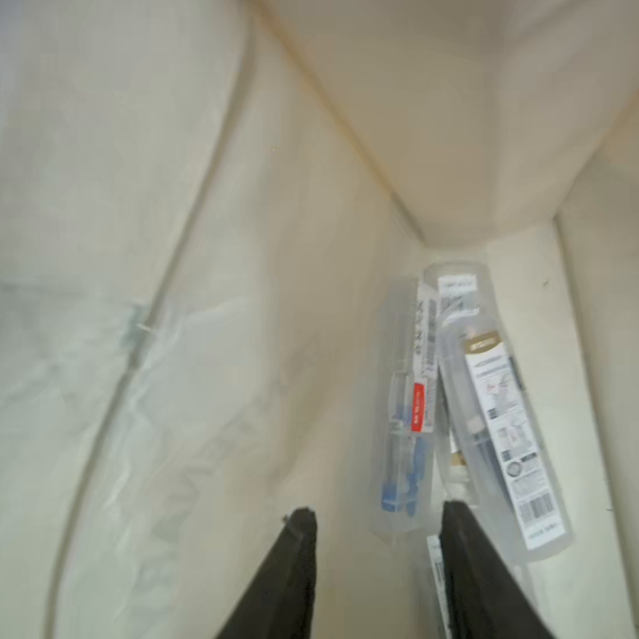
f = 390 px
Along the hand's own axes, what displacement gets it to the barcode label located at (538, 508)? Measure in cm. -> 8.8 centimeters to the right; 8.9 centimeters down; 8.2 centimeters forward.
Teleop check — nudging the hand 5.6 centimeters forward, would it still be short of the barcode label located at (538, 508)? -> Yes.
